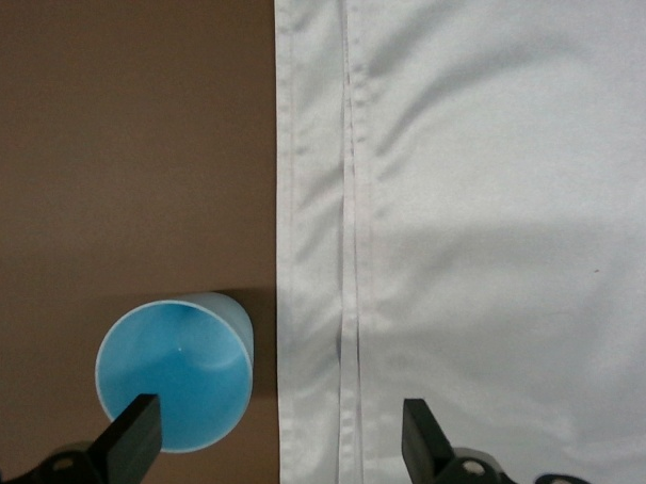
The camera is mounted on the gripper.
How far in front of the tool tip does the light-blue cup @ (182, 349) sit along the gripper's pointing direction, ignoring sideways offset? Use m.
The light-blue cup @ (182, 349): 0.118 meters.
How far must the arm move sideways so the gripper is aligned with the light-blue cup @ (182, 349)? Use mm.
76 millimeters left.
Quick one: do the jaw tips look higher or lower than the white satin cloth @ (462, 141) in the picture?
In the picture, the jaw tips appear lower than the white satin cloth @ (462, 141).
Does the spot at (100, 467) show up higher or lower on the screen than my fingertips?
The spot at (100, 467) is lower in the camera image.
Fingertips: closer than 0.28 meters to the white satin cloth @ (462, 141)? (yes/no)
Yes.
